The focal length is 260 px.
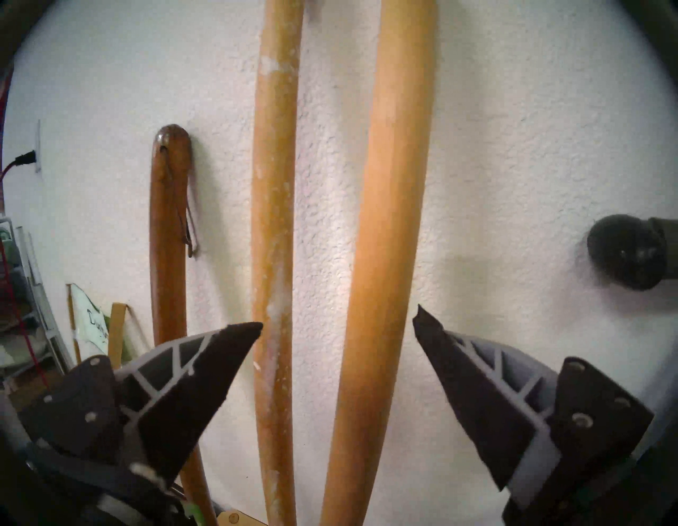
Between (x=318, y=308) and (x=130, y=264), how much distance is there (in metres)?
0.297

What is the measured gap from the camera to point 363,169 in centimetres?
18.6

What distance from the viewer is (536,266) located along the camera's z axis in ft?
0.525

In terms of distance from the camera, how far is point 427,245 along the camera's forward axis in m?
0.185

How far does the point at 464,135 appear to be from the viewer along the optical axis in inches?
6.12

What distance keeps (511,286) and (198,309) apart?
0.318 m

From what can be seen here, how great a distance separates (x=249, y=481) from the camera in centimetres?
40.1

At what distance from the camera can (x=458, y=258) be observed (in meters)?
0.179

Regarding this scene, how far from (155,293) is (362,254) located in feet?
0.702

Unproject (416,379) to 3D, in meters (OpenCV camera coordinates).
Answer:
(0.071, 0.105, 0.218)

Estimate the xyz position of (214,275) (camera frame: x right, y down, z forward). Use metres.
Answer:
(-0.132, 0.016, 0.273)

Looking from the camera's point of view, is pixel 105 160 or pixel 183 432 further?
pixel 105 160

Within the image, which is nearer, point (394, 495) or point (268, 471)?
point (268, 471)

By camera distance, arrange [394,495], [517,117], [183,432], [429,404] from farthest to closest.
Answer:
[394,495] → [429,404] → [517,117] → [183,432]

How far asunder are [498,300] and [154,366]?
7.99 inches

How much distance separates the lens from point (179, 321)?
9.44 inches

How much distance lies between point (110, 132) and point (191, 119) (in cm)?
17.1

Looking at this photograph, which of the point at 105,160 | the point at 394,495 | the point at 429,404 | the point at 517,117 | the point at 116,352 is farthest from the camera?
the point at 116,352

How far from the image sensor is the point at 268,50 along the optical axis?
5.39 inches

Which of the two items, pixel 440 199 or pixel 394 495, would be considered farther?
pixel 394 495

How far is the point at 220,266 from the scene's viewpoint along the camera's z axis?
0.871 feet

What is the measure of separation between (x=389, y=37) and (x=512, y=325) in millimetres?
200

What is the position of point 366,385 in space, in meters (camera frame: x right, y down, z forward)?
(0.015, 0.059, 0.119)
